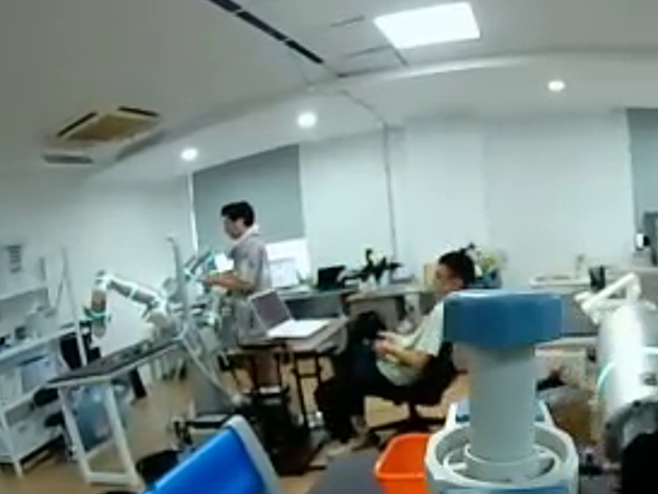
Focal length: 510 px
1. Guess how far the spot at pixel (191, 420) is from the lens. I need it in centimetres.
~293.3cm
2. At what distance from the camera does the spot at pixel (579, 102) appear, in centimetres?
~482.2cm
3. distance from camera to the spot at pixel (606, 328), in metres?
~0.489m
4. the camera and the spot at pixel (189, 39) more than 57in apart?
Yes
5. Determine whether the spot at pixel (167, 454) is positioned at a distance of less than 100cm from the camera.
No
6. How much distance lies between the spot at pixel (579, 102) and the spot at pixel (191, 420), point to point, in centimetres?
~464.0cm
